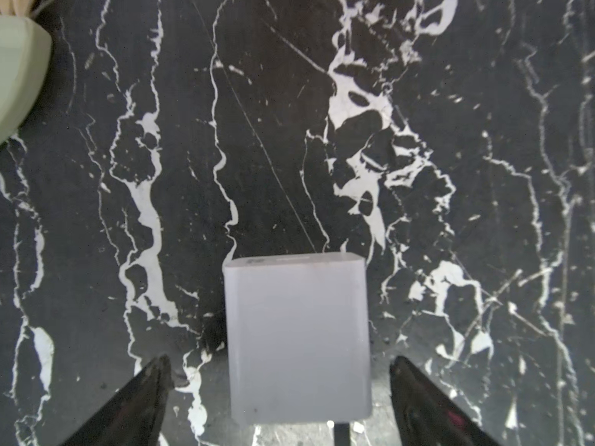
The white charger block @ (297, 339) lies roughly 1.6 centimetres from the fingertips.
